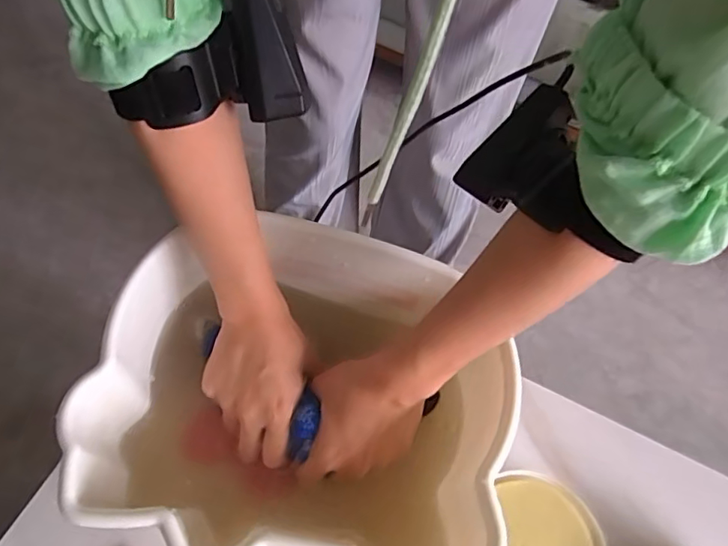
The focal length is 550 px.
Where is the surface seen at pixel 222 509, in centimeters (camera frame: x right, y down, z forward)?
(-9.9, 16.4, 37.9)

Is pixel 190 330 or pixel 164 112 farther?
pixel 190 330

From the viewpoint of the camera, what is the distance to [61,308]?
88.7 centimetres

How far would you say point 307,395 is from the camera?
0.391m

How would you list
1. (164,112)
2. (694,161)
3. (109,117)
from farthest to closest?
(109,117) → (164,112) → (694,161)

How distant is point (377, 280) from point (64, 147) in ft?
3.052

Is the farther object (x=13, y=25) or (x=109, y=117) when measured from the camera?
(x=13, y=25)

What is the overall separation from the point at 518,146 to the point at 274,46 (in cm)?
14.0

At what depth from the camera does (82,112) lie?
1.107 meters

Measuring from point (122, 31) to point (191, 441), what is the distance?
0.283 m

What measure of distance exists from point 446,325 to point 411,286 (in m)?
0.098

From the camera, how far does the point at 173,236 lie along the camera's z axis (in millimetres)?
378

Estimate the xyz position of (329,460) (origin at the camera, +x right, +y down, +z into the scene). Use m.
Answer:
(-0.024, 0.125, 0.370)

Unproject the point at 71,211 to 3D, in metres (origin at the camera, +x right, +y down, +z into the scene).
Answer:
(-0.544, -0.115, 0.984)

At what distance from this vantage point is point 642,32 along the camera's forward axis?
222 millimetres

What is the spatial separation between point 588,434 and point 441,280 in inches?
7.64

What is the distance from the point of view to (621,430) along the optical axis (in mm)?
477

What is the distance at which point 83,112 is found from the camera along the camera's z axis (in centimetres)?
110.6

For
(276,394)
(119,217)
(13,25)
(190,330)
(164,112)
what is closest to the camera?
(164,112)

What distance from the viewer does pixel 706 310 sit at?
109.8cm

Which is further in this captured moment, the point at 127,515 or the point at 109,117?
the point at 109,117

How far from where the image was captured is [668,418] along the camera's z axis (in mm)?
943

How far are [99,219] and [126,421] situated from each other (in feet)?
2.308
